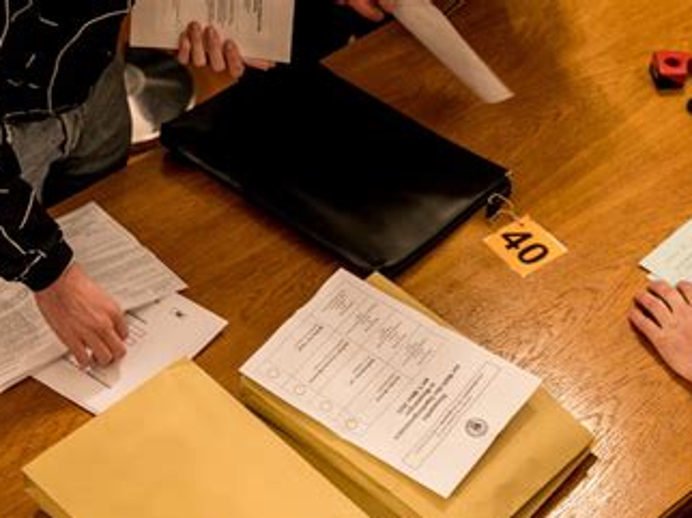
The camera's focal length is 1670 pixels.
### Say the depth of the black folder.
2.2 m.

### Camera-to-printed ballot paper at [392, 381] range?
1.9 m.

### How far back from the large yellow envelope at [473, 499] is the spot at [142, 241] along the optical axis?
0.3 m.

### I'd like the distance from the camera to the spot at [690, 138].
2.3 m.

### Let me know the depth of the spot at [336, 344].
2.0 m.

### Length of the straight line joining the large yellow envelope at [473, 499] and the black folder at [338, 164]?
0.5 m.

### Compute the depth of the spot at [177, 145] in camera coordinates.
2.2 m.

